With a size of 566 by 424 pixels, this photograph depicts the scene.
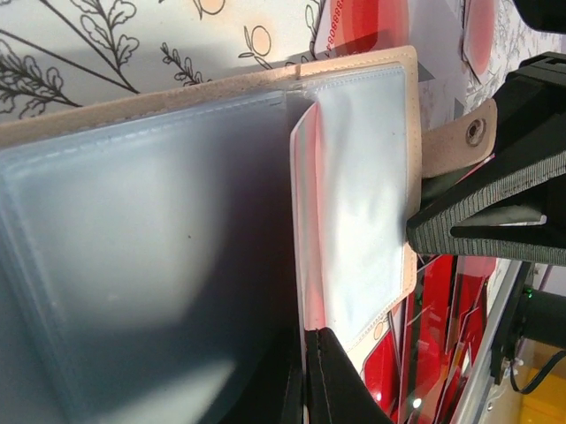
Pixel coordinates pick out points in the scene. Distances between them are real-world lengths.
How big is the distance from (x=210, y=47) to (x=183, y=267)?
0.047 meters

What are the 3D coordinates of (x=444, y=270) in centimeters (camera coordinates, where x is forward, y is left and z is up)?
(21.9, -9.4, -3.4)

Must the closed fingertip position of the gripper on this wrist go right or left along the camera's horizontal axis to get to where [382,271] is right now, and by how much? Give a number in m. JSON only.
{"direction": "right", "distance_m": 0.032}

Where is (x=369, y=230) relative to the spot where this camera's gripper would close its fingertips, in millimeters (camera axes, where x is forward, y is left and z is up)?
(37, -24, 28)

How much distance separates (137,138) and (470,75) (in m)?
0.213

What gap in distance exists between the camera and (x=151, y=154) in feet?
0.236

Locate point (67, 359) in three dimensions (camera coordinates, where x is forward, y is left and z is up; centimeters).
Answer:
(6.5, 3.6, -2.5)

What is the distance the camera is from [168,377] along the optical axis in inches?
3.15

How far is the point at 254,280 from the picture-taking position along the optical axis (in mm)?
96

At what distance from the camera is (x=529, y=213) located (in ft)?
0.500

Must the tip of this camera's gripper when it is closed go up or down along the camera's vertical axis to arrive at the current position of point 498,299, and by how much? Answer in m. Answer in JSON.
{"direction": "down", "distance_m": 0.063}

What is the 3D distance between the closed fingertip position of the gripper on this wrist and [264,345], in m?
0.013

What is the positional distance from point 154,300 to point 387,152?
0.090m

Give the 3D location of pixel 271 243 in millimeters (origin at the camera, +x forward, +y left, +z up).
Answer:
(99, 3, -8)

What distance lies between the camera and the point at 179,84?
7.7 centimetres

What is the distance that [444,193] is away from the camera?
0.138 meters

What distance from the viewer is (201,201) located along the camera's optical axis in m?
0.081

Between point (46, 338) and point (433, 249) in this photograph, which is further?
point (433, 249)

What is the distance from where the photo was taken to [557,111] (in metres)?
0.148

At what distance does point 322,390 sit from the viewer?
6.4cm

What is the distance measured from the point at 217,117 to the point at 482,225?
11.7 centimetres

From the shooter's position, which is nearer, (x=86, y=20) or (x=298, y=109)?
(x=86, y=20)

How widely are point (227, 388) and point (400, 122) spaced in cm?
10.1

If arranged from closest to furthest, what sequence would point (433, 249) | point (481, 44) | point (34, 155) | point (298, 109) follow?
1. point (34, 155)
2. point (298, 109)
3. point (433, 249)
4. point (481, 44)

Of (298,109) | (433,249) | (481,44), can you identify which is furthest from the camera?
(481,44)

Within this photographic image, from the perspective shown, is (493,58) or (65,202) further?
(493,58)
